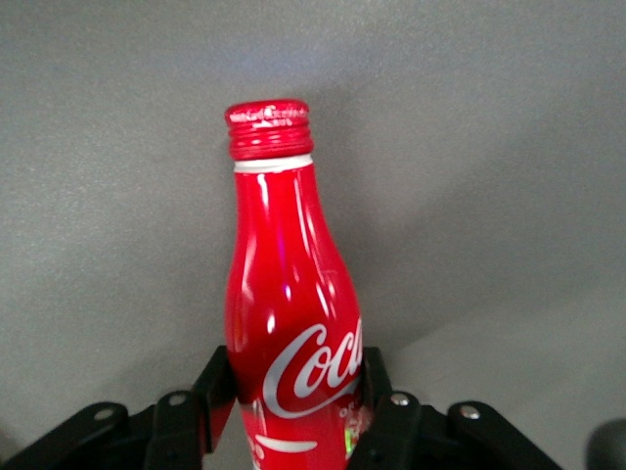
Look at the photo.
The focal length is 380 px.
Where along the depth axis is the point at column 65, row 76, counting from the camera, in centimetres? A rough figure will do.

Depth: 14 centimetres.

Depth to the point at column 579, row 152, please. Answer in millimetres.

That's 151 millimetres.

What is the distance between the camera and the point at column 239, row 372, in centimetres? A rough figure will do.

That's 13 centimetres.

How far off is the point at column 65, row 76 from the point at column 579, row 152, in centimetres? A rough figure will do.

Roughly 20 centimetres.

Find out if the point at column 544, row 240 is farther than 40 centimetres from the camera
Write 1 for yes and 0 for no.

0

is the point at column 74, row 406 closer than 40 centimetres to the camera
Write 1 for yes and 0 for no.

1

